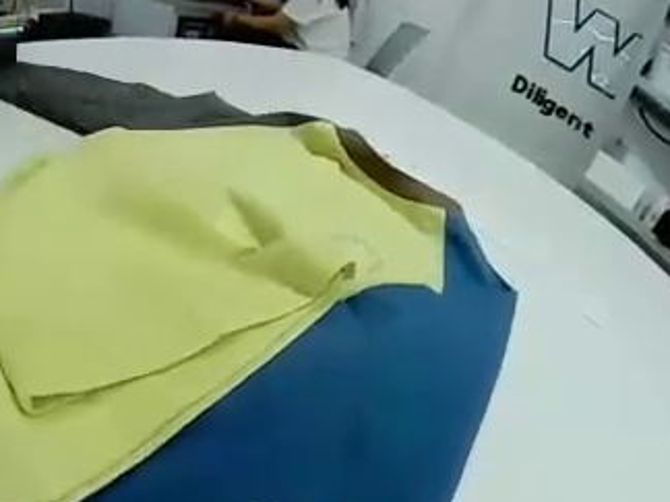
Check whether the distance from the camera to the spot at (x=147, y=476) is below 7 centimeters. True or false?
False
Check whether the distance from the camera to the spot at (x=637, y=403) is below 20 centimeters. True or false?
False
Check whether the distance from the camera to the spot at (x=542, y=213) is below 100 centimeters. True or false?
True
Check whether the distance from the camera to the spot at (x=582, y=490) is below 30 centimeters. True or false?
True
